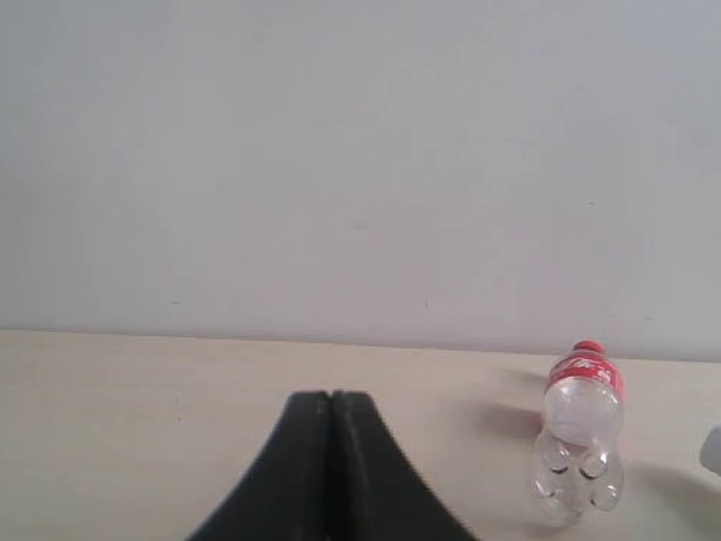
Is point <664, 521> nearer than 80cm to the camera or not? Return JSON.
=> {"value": true}
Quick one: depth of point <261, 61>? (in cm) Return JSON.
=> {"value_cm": 63.3}
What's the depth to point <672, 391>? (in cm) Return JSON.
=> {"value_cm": 72.3}
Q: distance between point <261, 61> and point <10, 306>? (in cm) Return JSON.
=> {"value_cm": 34.7}
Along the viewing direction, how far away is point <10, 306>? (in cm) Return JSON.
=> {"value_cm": 69.4}
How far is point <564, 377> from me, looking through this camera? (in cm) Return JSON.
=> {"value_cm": 54.4}
